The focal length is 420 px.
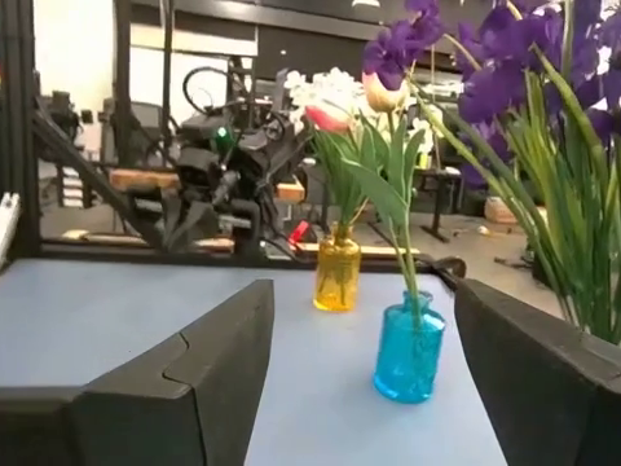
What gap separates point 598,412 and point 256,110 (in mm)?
666

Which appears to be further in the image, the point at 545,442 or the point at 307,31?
the point at 307,31

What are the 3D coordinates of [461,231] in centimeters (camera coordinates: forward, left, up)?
(501.3, -183.0, 2.5)

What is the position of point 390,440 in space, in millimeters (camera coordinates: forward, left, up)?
(367, -70, -182)

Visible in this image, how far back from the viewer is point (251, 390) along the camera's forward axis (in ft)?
0.280

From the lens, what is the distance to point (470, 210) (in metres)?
5.476

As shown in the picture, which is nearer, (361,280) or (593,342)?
(593,342)

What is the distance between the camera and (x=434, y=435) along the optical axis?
378mm

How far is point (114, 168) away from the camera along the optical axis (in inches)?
74.82

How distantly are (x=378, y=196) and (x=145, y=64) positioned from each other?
357.2 cm

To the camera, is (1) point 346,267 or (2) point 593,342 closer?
(2) point 593,342

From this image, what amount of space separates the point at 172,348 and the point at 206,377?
1.1 centimetres

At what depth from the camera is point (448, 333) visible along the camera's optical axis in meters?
0.580

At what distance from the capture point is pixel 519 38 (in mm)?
182

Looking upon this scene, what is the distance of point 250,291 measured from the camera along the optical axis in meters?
0.097

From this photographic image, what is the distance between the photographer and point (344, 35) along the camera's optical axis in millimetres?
5025

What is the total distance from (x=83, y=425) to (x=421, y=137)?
333 mm

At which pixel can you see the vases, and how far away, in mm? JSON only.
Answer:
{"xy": [337, 275], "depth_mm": 602}
